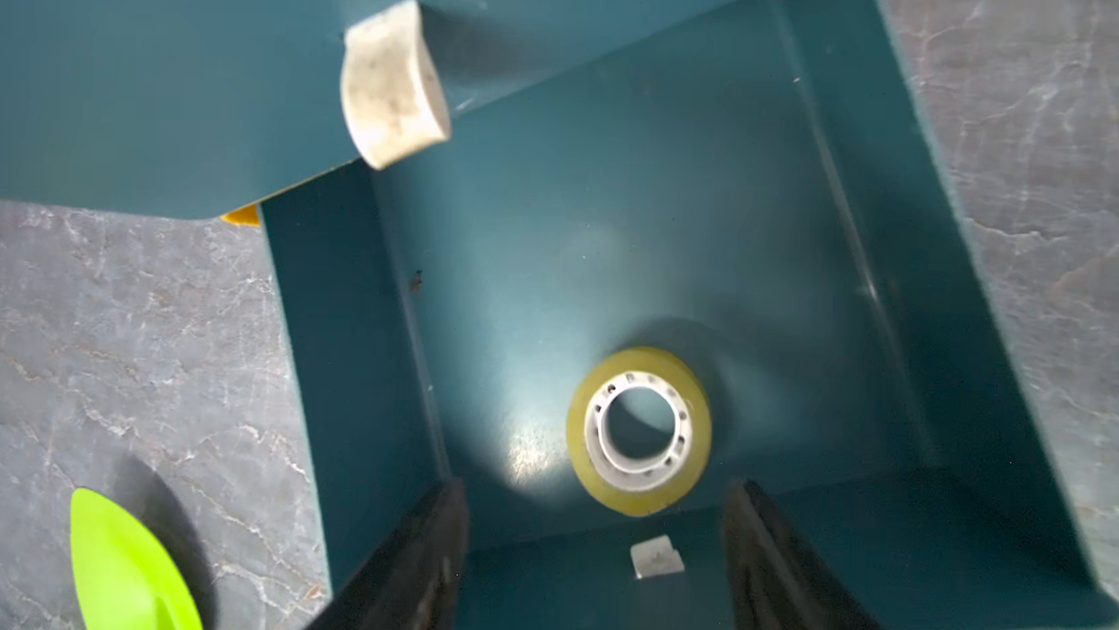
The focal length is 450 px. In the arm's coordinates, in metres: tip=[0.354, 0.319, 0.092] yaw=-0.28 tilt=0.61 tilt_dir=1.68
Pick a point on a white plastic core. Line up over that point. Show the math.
White plastic core: pixel (639, 468)
Spot straight below the gripper: (643, 421)
Gap right in the picture ≈ 0.000 m
Gap up in the picture ≈ -0.014 m
Picture right, in the arm's axes = (cos(yaw), sin(yaw)) = (cos(-0.28), sin(-0.28)) = (0.961, -0.276)
Picture up, in the arm's axes = (-sin(yaw), cos(yaw)) = (0.276, 0.961)
Move = gap right · picture right + gap up · picture up = 0.000 · (0.961, -0.276) + (-0.014) · (0.276, 0.961) = (-0.004, -0.013) m
Target = tip + move = (0.354, 0.319) + (-0.004, -0.013) = (0.350, 0.306) m
Length of the move = √((-0.004)² + (-0.013)²) = 0.014 m
Lined up before the move (within 0.02 m)? 0.014 < 0.02, so yes
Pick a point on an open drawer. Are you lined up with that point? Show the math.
Open drawer: pixel (848, 280)
Spot straight below the gripper: (643, 421)
Gap right in the picture ≈ 0.070 m
Gap up in the picture ≈ 0.049 m
Picture right, in the arm's axes = (cos(yaw), sin(yaw)) = (cos(-0.28), sin(-0.28)) = (0.961, -0.276)
Picture up, in the arm's axes = (-sin(yaw), cos(yaw)) = (0.276, 0.961)
Move = gap right · picture right + gap up · picture up = 0.070 · (0.961, -0.276) + 0.049 · (0.276, 0.961) = (0.081, 0.028) m
Target = tip + move = (0.354, 0.319) + (0.081, 0.028) = (0.435, 0.347) m
Length of the move = √(0.081² + 0.028²) = 0.086 m
Lined up (within 0.02 m)? 0.086 ≥ 0.02, so no
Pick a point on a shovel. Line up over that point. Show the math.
Shovel: pixel (130, 581)
Spot straight below the gripper: (643, 421)
Gap right in the picture ≈ -0.256 m
Gap up in the picture ≈ -0.090 m
Picture right, in the arm's axes = (cos(yaw), sin(yaw)) = (cos(-0.28), sin(-0.28)) = (0.961, -0.276)
Picture up, in the arm's axes = (-sin(yaw), cos(yaw)) = (0.276, 0.961)
Move = gap right · picture right + gap up · picture up = -0.256 · (0.961, -0.276) + (-0.090) · (0.276, 0.961) = (-0.271, -0.016) m
Target = tip + move = (0.354, 0.319) + (-0.271, -0.016) = (0.083, 0.303) m
Length of the move = √((-0.271)² + (-0.016)²) = 0.271 m
Lined up before the move (within 0.02 m)? 0.271 ≥ 0.02, so no
